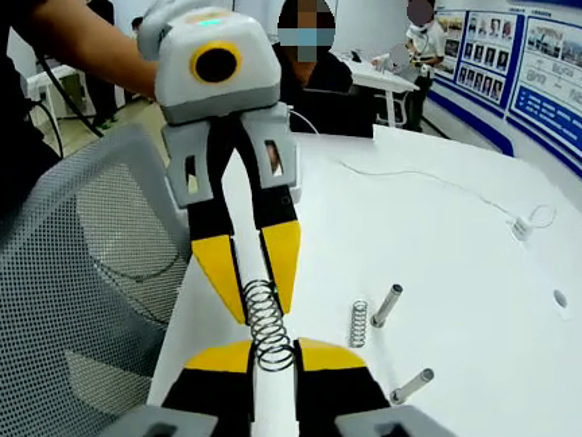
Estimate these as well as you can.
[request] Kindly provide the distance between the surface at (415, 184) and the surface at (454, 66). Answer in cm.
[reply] 371 centimeters.
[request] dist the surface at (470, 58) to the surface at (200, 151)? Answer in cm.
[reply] 388 centimeters.
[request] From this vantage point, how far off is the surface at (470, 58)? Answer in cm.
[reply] 260 centimeters.
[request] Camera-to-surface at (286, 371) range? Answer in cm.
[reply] 23 centimeters.
